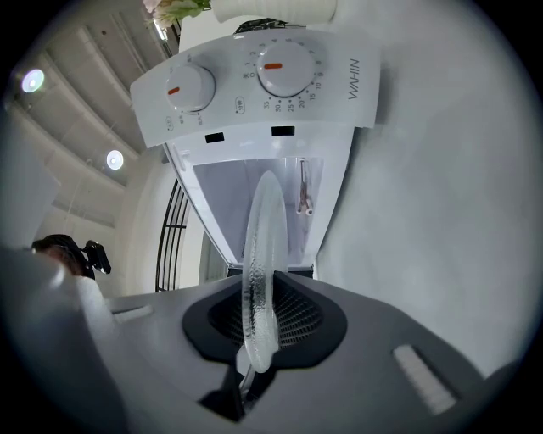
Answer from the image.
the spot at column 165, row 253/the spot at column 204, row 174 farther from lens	The spot at column 165, row 253
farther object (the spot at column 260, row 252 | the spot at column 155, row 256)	The spot at column 155, row 256
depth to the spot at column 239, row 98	8 cm
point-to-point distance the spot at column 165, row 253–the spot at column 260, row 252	357 cm
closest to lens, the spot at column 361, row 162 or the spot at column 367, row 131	The spot at column 367, row 131
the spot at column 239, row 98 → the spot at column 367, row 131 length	14 cm
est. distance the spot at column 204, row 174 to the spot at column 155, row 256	373 cm
